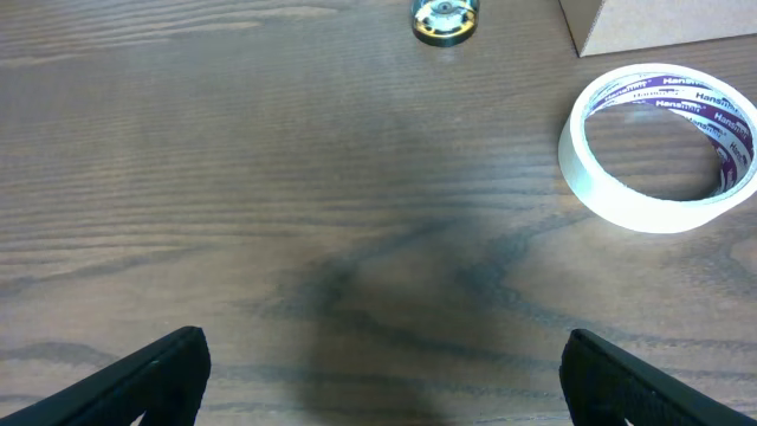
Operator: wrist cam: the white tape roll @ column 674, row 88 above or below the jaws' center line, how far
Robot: up: 42 millimetres
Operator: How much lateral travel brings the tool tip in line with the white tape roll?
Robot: right: 160 millimetres
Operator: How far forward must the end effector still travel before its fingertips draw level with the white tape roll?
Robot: about 146 millimetres
